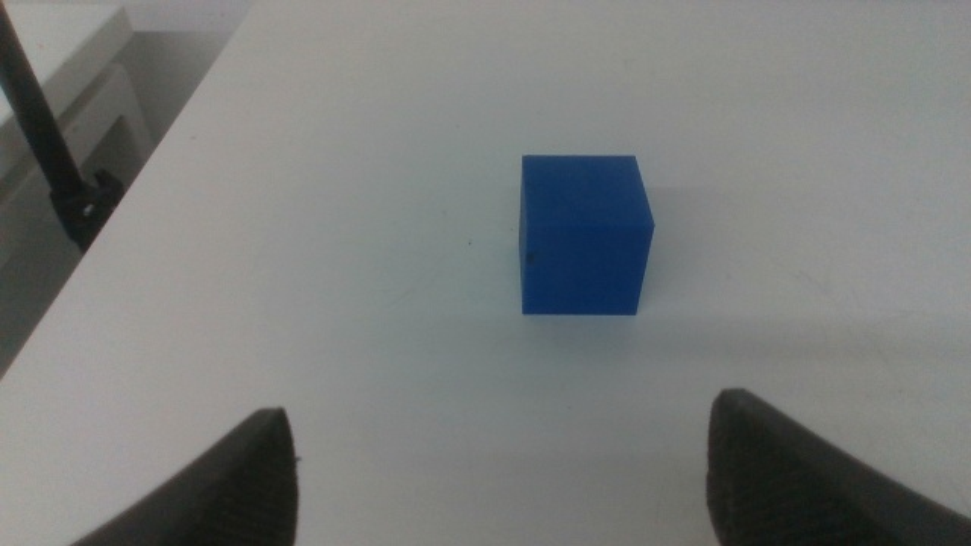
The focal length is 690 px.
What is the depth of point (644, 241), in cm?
25.8
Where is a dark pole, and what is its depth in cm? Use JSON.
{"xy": [44, 137], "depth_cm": 42.4}
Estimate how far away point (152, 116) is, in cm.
65.6
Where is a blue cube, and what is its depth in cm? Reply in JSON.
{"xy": [586, 235], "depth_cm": 25.7}
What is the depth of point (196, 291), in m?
0.302
